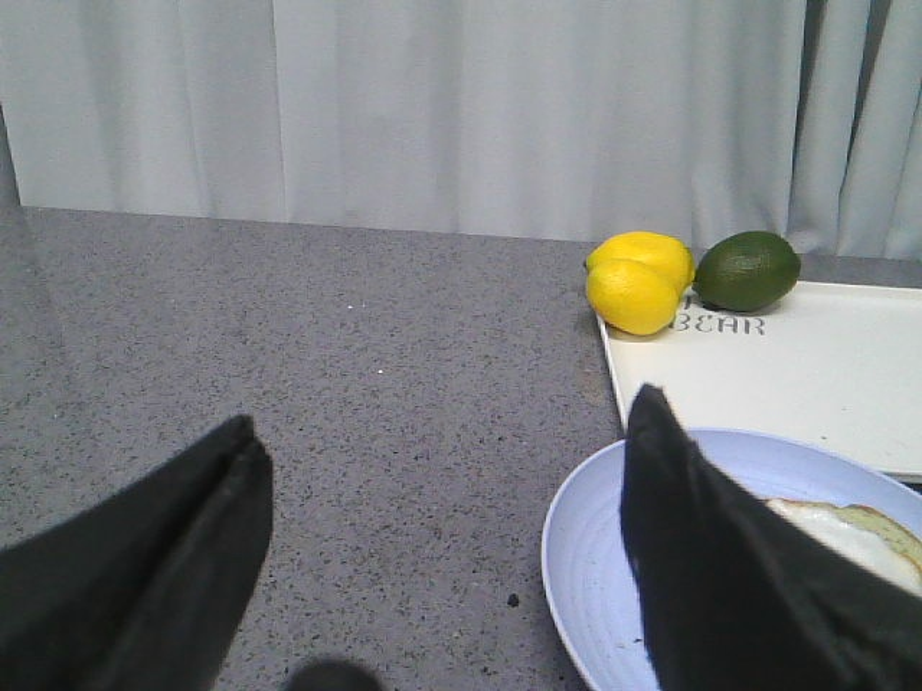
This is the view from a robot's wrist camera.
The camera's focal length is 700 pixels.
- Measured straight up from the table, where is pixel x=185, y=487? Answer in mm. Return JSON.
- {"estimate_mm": 227}
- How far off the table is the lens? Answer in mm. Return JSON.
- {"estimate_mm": 287}
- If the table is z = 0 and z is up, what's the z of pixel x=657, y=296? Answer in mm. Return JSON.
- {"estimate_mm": 45}
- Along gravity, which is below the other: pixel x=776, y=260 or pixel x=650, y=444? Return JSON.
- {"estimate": "pixel x=776, y=260"}
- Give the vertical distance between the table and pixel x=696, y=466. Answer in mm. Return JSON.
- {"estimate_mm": 226}
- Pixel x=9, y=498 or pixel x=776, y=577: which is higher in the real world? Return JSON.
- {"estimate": "pixel x=776, y=577"}
